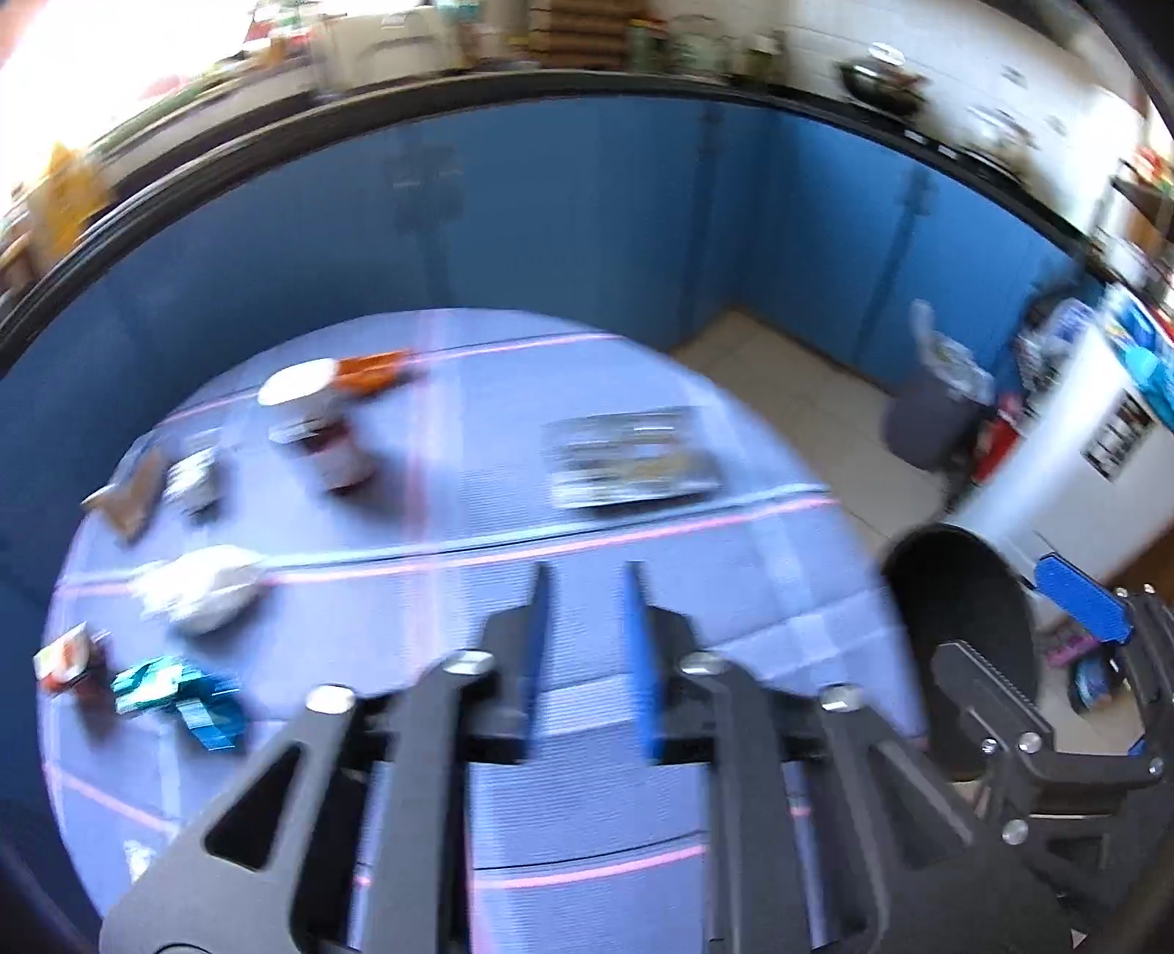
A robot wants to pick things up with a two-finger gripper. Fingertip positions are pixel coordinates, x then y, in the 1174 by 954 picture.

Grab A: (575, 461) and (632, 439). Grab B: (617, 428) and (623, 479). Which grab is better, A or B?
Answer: B

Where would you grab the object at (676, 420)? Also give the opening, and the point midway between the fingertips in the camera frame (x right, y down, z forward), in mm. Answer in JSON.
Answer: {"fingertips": [[552, 451], [695, 436]], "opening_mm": 81, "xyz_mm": [22, -16, 247]}

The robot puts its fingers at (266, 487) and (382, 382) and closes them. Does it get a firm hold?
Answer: Yes

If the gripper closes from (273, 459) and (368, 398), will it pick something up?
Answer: Yes

